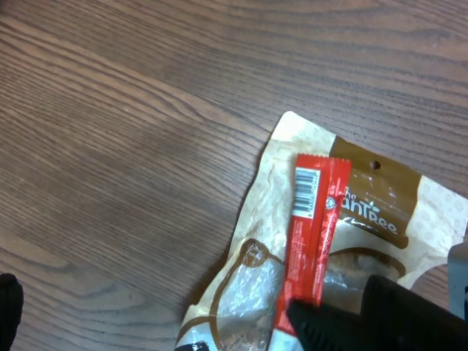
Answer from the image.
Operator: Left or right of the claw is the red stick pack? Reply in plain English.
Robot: To line up with the red stick pack, the gripper must shift right.
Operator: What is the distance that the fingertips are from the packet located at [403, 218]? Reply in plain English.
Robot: Right now, the packet located at [403, 218] is 0.20m from the gripper tips.
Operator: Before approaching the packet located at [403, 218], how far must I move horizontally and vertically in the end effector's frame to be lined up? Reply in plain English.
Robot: In the gripper's frame, pointing the fingers straight at the packet located at [403, 218] calls for a shift of 0.15m to the right and 0.05m down.
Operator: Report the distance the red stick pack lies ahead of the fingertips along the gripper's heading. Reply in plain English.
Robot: The forward distance from the fingertips along the approach axis to the red stick pack is 0.13m.
